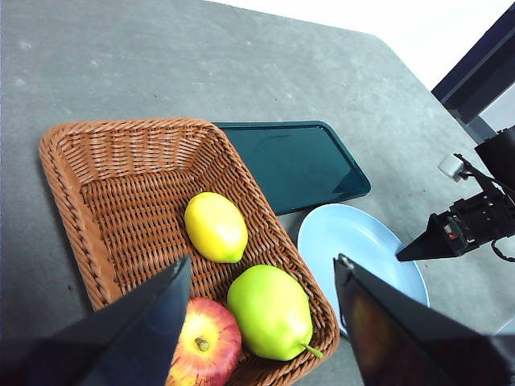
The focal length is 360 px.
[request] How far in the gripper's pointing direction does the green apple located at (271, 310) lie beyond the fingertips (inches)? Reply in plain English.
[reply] The approach-axis offset between the TCP and the green apple located at (271, 310) is 5 inches.
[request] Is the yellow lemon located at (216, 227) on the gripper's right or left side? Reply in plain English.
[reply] Measured against the claw, the yellow lemon located at (216, 227) lies left.
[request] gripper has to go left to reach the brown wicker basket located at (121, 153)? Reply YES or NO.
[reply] YES
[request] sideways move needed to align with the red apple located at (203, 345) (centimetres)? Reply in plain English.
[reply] The left/right gap between the gripper fingers and the red apple located at (203, 345) measures 4 centimetres left.
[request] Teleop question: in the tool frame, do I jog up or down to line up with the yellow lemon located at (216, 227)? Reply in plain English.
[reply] In the gripper's own frame, the vertical direction toward the yellow lemon located at (216, 227) is down.
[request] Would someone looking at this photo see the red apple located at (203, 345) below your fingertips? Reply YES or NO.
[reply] YES.
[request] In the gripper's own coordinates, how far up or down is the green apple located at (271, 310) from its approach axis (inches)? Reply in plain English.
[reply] For the arm to point straight at the green apple located at (271, 310), its up/down shift in the gripper's frame is 5 inches down.
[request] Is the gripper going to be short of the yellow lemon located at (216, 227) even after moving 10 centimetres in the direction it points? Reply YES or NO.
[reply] YES
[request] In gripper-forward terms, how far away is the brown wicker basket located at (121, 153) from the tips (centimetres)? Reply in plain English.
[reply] Measured along the approach axis, the fingertips are short of the brown wicker basket located at (121, 153) by 27 centimetres.
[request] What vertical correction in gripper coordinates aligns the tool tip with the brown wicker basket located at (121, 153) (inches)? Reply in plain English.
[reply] The up/down offset of the brown wicker basket located at (121, 153) from the tool axis, in the gripper's own frame, is 1 inch down.
